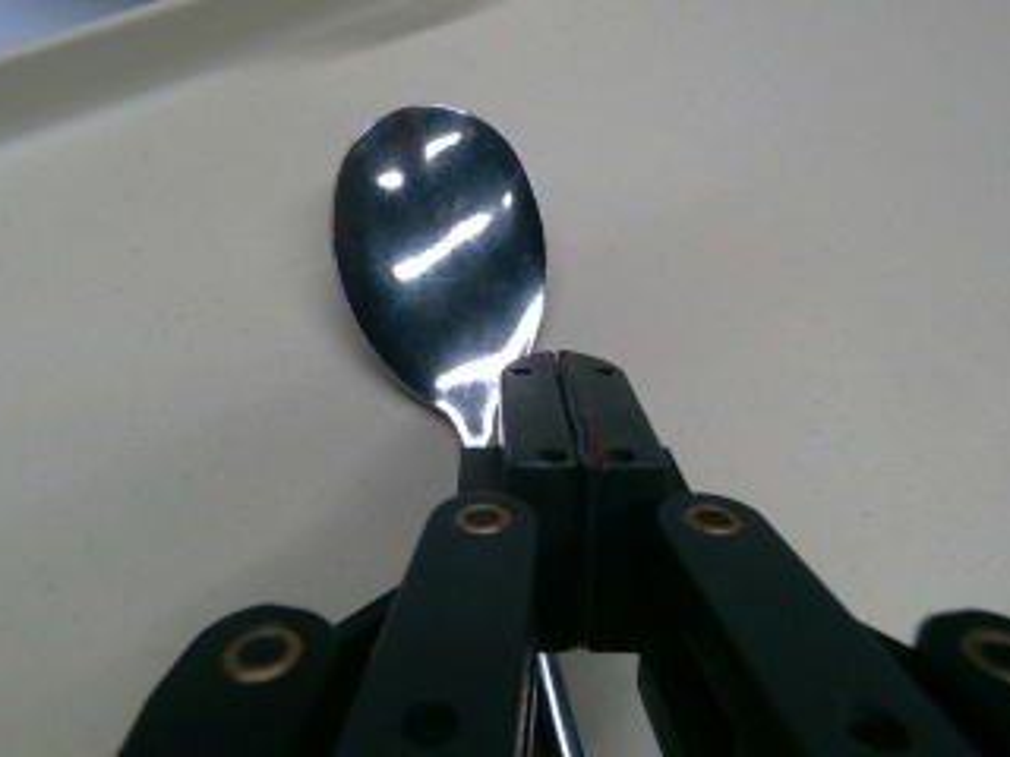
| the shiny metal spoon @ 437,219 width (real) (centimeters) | 3 |
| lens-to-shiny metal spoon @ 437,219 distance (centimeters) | 10 |
